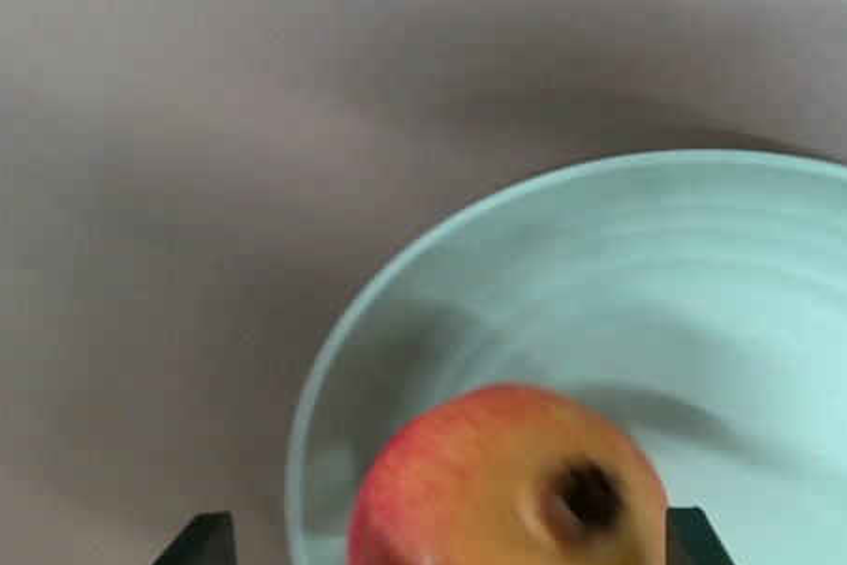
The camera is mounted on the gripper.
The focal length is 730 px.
[INFO] left or right the apple at pixel (511, 548): Right
[INFO] range to the apple at pixel (511, 548): 15 centimetres
